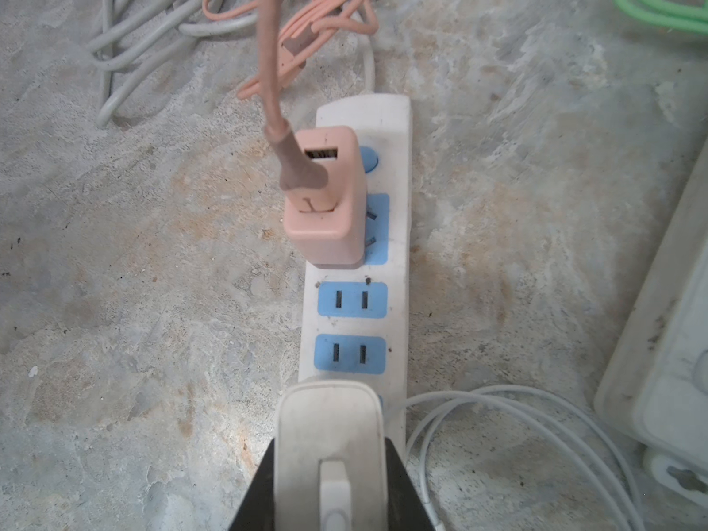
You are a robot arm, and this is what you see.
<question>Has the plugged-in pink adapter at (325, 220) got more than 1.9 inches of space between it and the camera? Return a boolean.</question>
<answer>True</answer>
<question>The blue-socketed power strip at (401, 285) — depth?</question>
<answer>5.7 inches.</answer>
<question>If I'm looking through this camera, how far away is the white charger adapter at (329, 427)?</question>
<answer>3.1 inches.</answer>
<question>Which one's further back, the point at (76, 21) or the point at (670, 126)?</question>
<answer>The point at (76, 21).</answer>
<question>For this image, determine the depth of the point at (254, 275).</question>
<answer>7.5 inches.</answer>
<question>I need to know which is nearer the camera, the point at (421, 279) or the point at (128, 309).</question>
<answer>The point at (421, 279).</answer>
